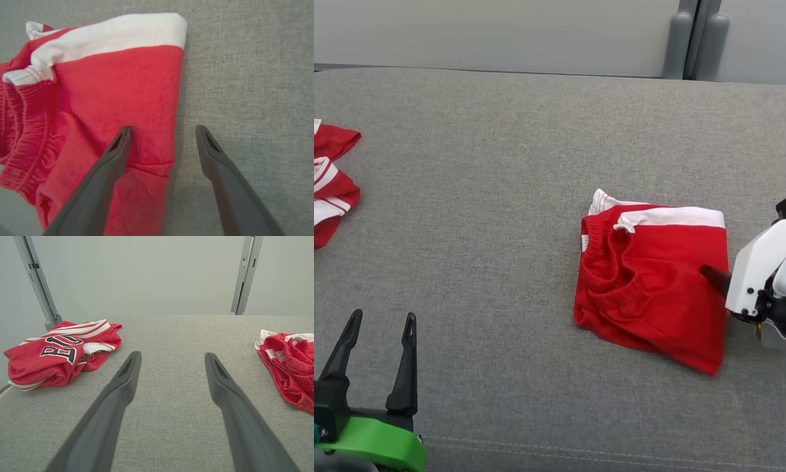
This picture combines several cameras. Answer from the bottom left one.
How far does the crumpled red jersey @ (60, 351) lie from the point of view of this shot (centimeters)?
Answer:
23.8 cm
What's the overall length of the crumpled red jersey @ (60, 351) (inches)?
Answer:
9.8 in
